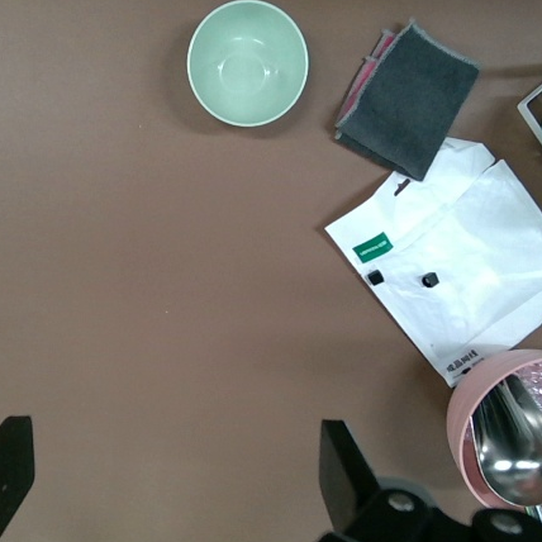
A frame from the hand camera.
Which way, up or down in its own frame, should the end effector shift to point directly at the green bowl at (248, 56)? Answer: up
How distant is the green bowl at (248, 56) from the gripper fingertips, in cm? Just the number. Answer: 45.0
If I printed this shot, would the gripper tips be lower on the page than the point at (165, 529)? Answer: no
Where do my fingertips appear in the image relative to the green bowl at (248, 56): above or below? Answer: below
